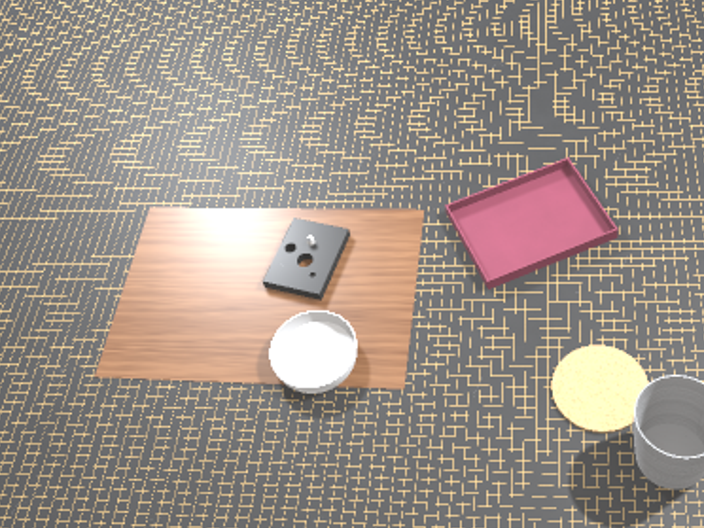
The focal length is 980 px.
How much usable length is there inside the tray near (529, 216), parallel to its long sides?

15.1 centimetres

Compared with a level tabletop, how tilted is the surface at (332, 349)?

0°

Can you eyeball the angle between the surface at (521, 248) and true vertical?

90°

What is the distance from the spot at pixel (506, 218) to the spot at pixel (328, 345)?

24.9 centimetres

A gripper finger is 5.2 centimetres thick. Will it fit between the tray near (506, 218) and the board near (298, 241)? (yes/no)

yes

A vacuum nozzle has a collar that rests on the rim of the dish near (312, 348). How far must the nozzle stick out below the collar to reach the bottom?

1.6 centimetres

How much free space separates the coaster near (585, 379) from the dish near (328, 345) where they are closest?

20.1 centimetres

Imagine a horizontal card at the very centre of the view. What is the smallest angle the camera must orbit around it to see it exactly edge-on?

54°

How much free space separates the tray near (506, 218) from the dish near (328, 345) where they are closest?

15.2 centimetres

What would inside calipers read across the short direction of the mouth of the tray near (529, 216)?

11.2 centimetres

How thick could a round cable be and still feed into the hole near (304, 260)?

1.9 centimetres

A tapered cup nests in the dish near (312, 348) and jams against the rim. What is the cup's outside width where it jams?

8.9 centimetres

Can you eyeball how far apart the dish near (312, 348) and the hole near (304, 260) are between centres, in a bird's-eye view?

11.9 centimetres

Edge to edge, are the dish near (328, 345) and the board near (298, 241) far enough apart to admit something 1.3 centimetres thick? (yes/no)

yes

